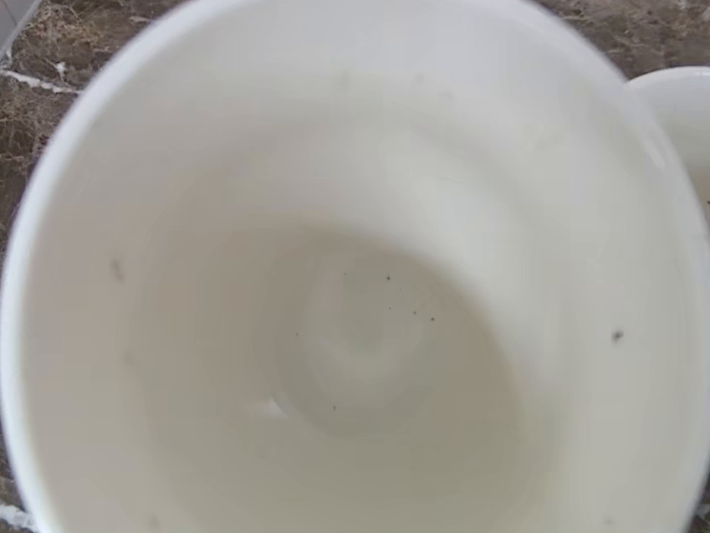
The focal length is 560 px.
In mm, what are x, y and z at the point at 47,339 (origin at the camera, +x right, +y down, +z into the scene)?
(-35, 8, 64)

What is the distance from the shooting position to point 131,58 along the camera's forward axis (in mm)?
66

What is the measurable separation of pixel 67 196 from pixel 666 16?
0.329m

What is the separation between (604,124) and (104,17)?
1.261ft

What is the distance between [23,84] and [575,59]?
38.9 cm

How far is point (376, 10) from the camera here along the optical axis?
0.235ft

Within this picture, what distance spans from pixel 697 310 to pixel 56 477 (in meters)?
0.074

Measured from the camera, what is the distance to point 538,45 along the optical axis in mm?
68

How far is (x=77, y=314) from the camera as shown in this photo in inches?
2.67

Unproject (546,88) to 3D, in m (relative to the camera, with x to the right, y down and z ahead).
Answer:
(0.023, -0.020, 0.071)

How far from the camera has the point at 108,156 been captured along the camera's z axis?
0.222ft

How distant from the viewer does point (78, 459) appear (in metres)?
0.064

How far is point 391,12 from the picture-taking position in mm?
71

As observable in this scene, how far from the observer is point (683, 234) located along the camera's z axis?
0.064m

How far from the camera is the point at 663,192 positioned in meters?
0.065

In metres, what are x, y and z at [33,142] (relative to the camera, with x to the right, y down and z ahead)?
(-0.194, -0.068, 0.348)
